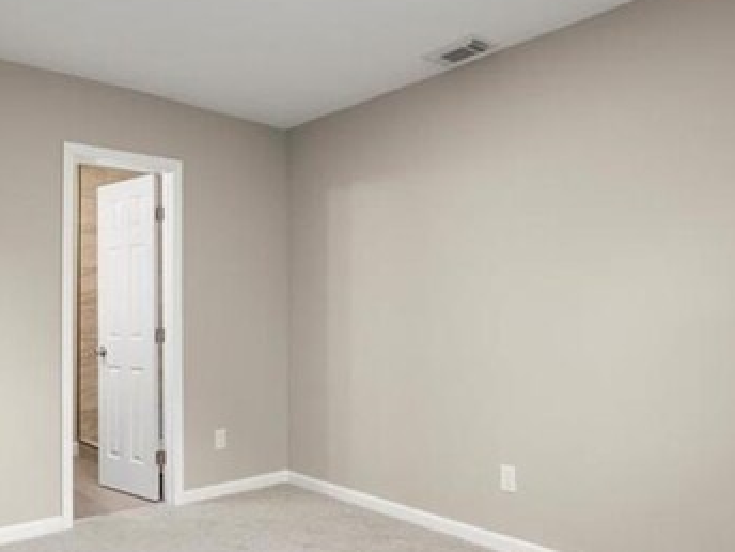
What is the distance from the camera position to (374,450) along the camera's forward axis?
3974 millimetres

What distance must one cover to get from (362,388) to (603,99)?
6.70ft

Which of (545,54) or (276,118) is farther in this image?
(276,118)

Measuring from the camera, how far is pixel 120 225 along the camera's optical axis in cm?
438

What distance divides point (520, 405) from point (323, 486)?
5.16 feet

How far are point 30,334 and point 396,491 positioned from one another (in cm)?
224

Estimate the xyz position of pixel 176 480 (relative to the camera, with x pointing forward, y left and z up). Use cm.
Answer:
(388, 119, -127)

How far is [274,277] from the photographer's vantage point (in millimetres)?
4552

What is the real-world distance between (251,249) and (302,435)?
1.32 meters

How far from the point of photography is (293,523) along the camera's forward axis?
3605 mm

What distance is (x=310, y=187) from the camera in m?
4.51

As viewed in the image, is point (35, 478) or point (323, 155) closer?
point (35, 478)

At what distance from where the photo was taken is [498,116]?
3.50 meters

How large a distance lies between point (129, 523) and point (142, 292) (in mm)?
1464

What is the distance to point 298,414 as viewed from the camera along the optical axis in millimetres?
4488

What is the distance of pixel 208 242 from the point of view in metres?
4.18

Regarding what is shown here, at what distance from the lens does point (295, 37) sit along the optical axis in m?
3.22

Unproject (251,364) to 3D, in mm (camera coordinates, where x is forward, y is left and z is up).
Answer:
(4370, 802, -604)

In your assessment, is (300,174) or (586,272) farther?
(300,174)

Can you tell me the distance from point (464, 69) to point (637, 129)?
1005mm

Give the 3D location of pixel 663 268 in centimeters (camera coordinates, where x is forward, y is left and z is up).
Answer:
(292, -119, 2)
